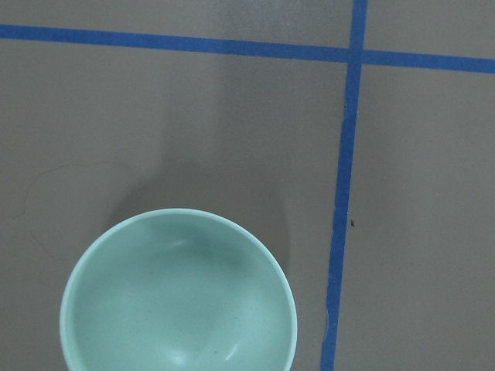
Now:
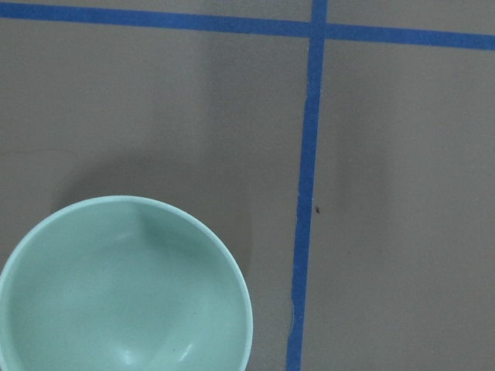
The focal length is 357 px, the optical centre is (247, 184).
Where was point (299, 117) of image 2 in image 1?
[336, 137]
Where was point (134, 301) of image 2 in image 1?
[179, 305]
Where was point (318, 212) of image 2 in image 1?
[353, 225]
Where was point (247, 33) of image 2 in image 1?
[289, 58]
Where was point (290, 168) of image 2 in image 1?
[327, 184]
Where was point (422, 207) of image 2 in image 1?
[452, 223]
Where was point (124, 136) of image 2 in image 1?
[174, 151]
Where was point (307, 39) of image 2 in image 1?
[345, 63]
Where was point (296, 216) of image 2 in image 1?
[332, 228]
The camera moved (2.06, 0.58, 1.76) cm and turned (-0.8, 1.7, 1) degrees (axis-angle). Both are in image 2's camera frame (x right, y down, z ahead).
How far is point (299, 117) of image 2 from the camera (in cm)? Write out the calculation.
Same point in image 1: (336, 137)
Lens distortion: small
Corrected for the turn = (336, 137) rotated by (0.8, -1.7, -1) degrees = (324, 131)
Parallax in x = 324 - 299 = 25 px
Pixels from centre = 324 - 247 = 77 px
Depth = (focal length × move right - pixels from centre × move ahead) / parallax = (357 × 2.06 - 77 × 1.76) / 25 = (735.42 - 135.52) / 25 = 599.9 / 25 = 24.0 cm
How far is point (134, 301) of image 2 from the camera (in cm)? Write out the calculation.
Same point in image 1: (179, 305)
Lens distortion: small
Corrected for the turn = (179, 305) rotated by (0.8, -1.7, -1) degrees = (170, 301)
Parallax in x = 170 - 134 = 36 px
Pixels from centre = 170 - 247 = -77 px
Depth = (focal length × move right - pixels from centre × move ahead) / parallax = (357 × 2.06 - (-77) × 1.76) / 36 = (735.42 - (-135.52)) / 36 = 870.94 / 36 = 24.2 cm
